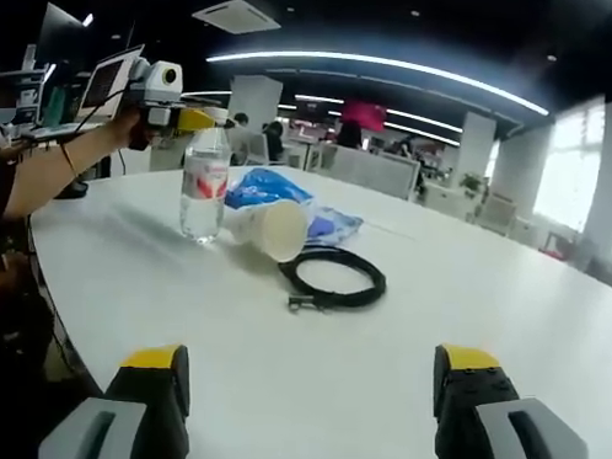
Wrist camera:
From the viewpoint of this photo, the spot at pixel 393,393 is 0.168 m away.
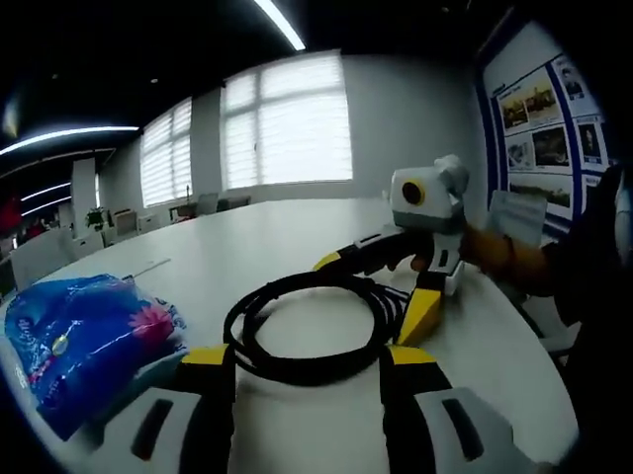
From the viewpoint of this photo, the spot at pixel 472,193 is 1.712 m away.
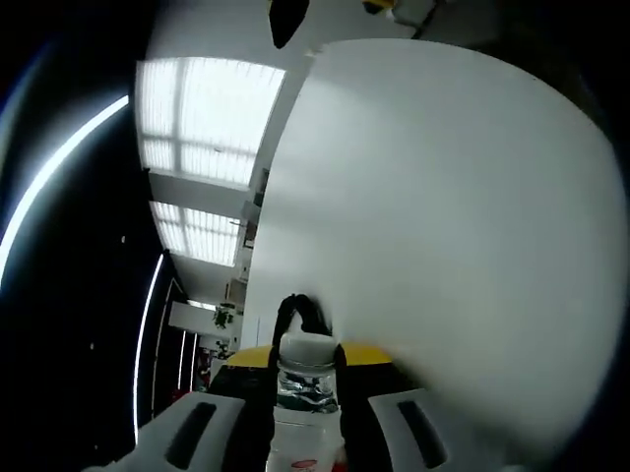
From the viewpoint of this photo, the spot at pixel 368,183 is 0.157 m away.
